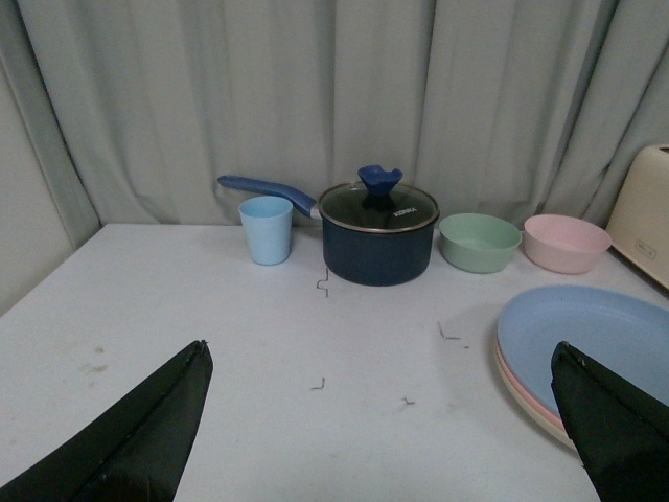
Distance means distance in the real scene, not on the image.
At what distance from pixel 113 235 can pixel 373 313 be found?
0.47 m

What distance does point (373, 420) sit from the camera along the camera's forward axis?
15.31 inches

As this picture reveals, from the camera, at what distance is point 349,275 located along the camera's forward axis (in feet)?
1.91

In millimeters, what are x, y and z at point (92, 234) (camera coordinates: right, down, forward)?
(-412, -38, 707)

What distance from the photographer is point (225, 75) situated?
0.57 m

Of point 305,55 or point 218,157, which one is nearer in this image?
point 305,55

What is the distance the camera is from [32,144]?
1.876ft

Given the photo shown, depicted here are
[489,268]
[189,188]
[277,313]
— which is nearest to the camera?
[277,313]

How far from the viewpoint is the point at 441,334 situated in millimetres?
494

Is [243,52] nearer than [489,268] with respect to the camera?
Yes

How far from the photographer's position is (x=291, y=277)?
597mm

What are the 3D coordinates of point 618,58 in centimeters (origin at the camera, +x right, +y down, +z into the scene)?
(37.0, -26.0, 53.9)

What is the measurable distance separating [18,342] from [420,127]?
1.921 feet

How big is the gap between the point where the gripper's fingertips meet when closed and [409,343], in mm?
394

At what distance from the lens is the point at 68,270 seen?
0.61m

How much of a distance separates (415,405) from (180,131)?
48.9 centimetres

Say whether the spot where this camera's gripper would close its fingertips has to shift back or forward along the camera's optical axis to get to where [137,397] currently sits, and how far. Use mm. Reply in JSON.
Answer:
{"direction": "back", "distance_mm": 24}

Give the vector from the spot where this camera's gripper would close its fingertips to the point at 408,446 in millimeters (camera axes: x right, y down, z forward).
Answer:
(56, 145, 264)

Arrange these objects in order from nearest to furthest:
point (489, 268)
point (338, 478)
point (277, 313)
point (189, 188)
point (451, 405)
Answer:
point (338, 478), point (451, 405), point (277, 313), point (489, 268), point (189, 188)

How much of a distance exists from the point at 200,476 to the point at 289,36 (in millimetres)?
508

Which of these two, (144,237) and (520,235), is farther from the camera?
(144,237)

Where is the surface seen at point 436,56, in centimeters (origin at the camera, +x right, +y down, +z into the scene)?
(13.3, -25.9, 53.8)

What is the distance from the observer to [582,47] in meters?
0.53

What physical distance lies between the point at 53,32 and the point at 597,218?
0.84 m

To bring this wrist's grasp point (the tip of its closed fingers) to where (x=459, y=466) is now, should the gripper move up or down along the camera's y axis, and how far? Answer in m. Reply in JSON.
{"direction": "down", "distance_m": 0.155}

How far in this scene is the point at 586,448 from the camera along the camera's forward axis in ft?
0.29

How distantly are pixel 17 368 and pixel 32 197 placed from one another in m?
0.26
